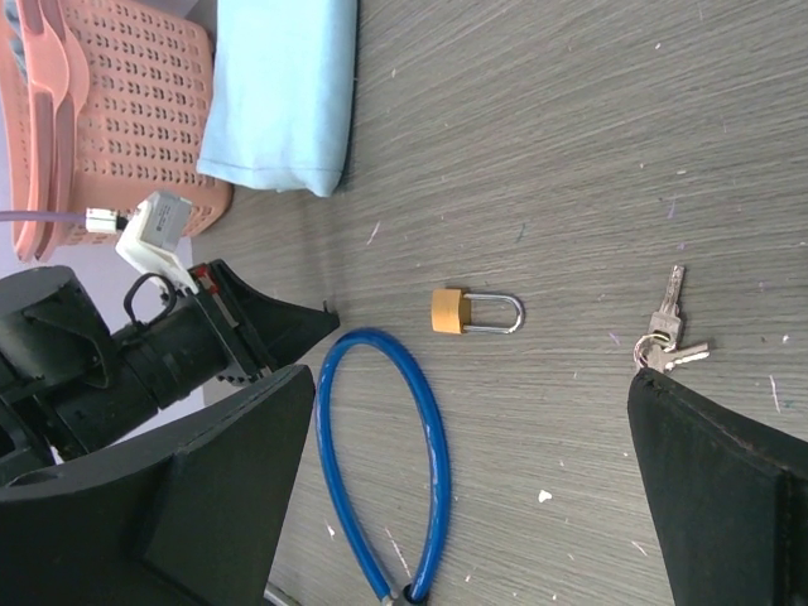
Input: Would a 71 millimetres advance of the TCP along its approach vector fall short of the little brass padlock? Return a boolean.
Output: True
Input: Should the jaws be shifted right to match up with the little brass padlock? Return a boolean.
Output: False
